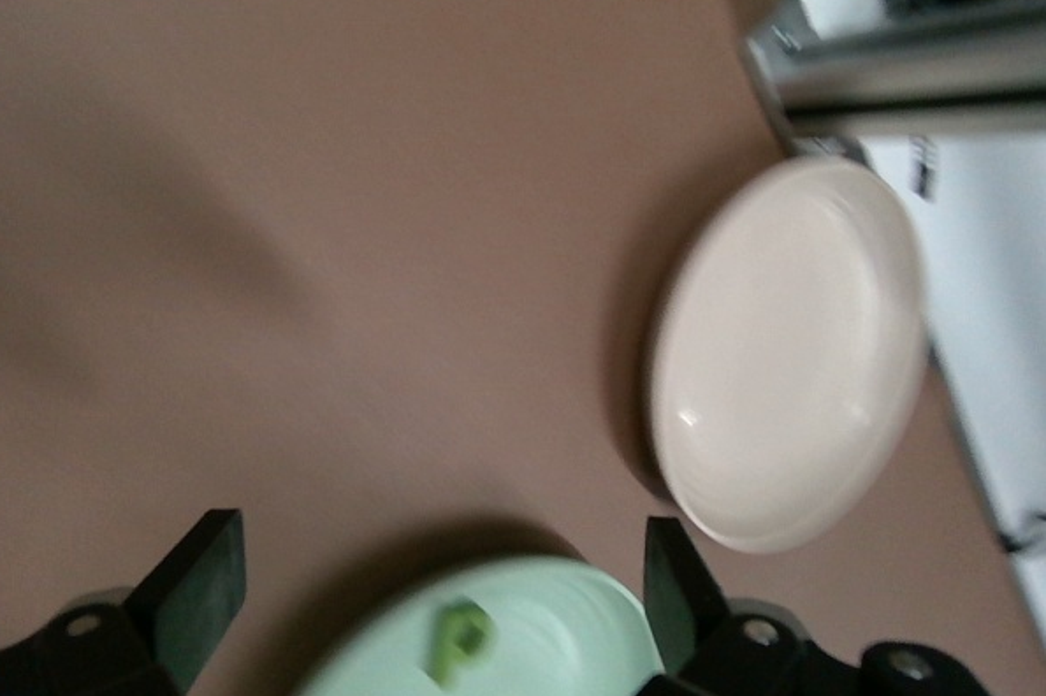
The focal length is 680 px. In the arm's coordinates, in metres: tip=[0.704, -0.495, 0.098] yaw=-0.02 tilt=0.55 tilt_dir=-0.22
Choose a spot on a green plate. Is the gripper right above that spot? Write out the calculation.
Green plate: pixel (537, 630)
Going straight down, the gripper lands at: (313, 412)
Gap right in the image ≈ 0.100 m
Gap up in the image ≈ -0.132 m
Image right, in the arm's axes = (cos(yaw), sin(yaw)) = (cos(-0.02), sin(-0.02)) = (1.000, -0.020)
Image up, in the arm's axes = (-sin(yaw), cos(yaw)) = (0.020, 1.000)
Move = gap right × image right + gap up × image up = 0.100 × (1.000, -0.020) + (-0.132) × (0.020, 1.000) = (0.097, -0.134) m
Goal = tip + move = (0.704, -0.495) + (0.097, -0.134) = (0.801, -0.629) m
Distance to move = √(0.097² + (-0.134)²) = 0.165 m
Lined up (within 0.02 m)? 0.165 ≥ 0.02, so no
